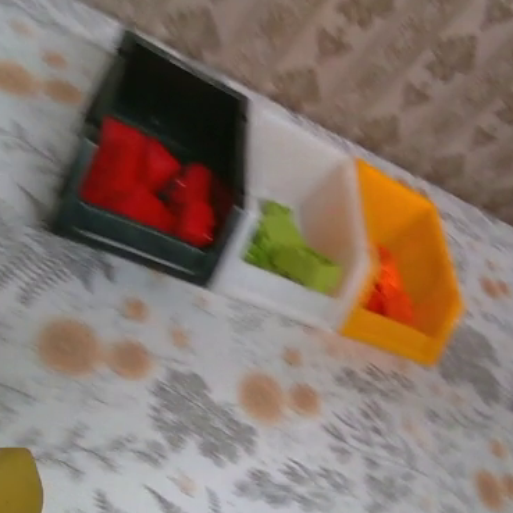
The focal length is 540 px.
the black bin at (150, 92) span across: 0.123 m
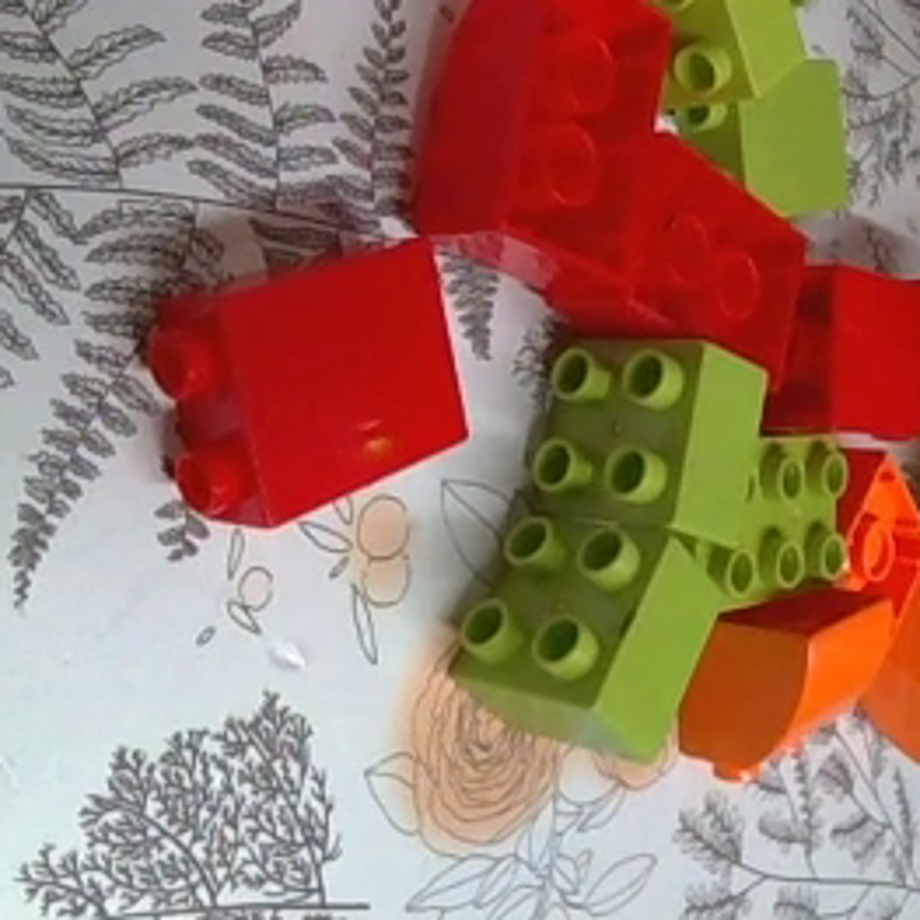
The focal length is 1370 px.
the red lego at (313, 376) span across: 0.040 m
